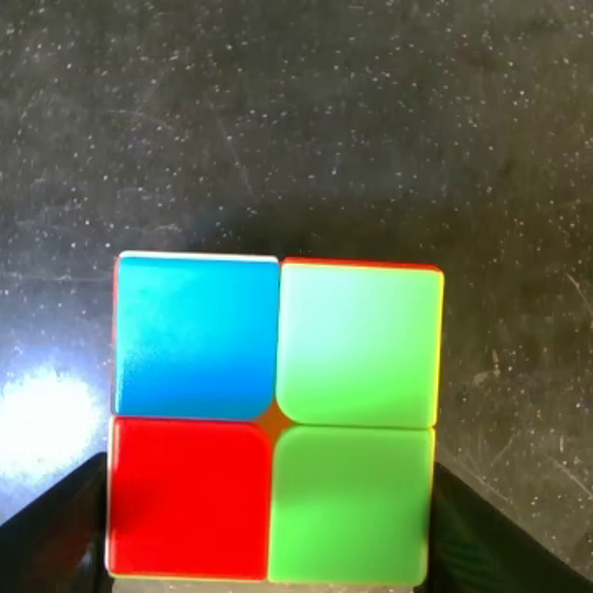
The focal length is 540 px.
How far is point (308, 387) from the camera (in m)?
0.082
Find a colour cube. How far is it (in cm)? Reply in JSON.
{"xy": [277, 354], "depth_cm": 8.1}
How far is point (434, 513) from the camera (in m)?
0.083
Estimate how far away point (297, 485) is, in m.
0.082
